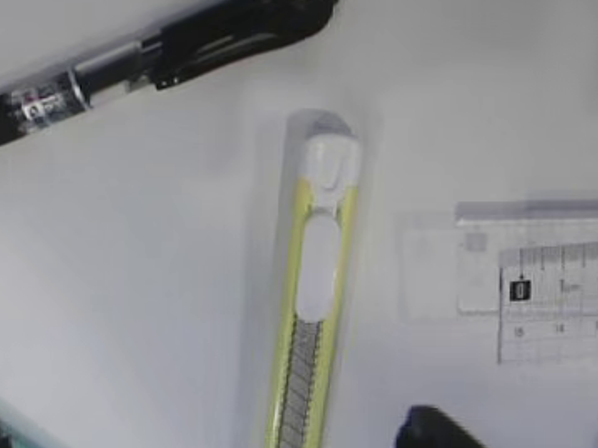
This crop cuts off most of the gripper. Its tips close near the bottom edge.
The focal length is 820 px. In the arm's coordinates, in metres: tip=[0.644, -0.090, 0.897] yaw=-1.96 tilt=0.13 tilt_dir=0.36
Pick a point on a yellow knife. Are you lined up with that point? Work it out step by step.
Yellow knife: at (305, 348)
Going straight down, the gripper lands at: (221, 233)
Error right in the picture ≈ 0.023 m
Error up in the picture ≈ -0.028 m
Picture right, in the arm's axes = (cos(yaw), sin(yaw)) = (cos(-1.96), sin(-1.96)) = (-0.379, -0.925)
Picture up, in the arm's axes = (-sin(yaw), cos(yaw)) = (0.925, -0.379)
Move = error right × picture right + error up × picture up = 0.023 × (-0.379, -0.925) + (-0.028) × (0.925, -0.379) = (-0.035, -0.011) m
New position = tip + move = (0.644, -0.090) + (-0.035, -0.011) = (0.609, -0.101) m
Length of the move = √((-0.035)² + (-0.011)²) = 0.037 m
Lined up (within 0.02 m)? 0.037 ≥ 0.02, so no
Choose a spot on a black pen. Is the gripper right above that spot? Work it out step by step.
Black pen: at (102, 70)
Going straight down, the gripper lands at: (221, 233)
Error right in the picture ≈ -0.030 m
Error up in the picture ≈ 0.043 m
Picture right, in the arm's axes = (cos(yaw), sin(yaw)) = (cos(-1.96), sin(-1.96)) = (-0.379, -0.925)
Picture up, in the arm's axes = (-sin(yaw), cos(yaw)) = (0.925, -0.379)
Move = error right × picture right + error up × picture up = -0.030 × (-0.379, -0.925) + 0.043 × (0.925, -0.379) = (0.051, 0.011) m
New position = tip + move = (0.644, -0.090) + (0.051, 0.011) = (0.695, -0.079) m
Length of the move = √(0.051² + 0.011²) = 0.052 m
Lined up (within 0.02 m)? 0.052 ≥ 0.02, so no
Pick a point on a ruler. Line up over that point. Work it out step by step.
Ruler: at (572, 280)
Going straight down, the gripper lands at: (221, 233)
Error right in the picture ≈ 0.085 m
Error up in the picture ≈ -0.004 m
Picture right, in the arm's axes = (cos(yaw), sin(yaw)) = (cos(-1.96), sin(-1.96)) = (-0.379, -0.925)
Picture up, in the arm's axes = (-sin(yaw), cos(yaw)) = (0.925, -0.379)
Move = error right × picture right + error up × picture up = 0.085 × (-0.379, -0.925) + (-0.004) × (0.925, -0.379) = (-0.036, -0.077) m
New position = tip + move = (0.644, -0.090) + (-0.036, -0.077) = (0.608, -0.167) m
Length of the move = √((-0.036)² + (-0.077)²) = 0.085 m
Lined up to begin with (within 0.02 m)? 0.085 ≥ 0.02, so no
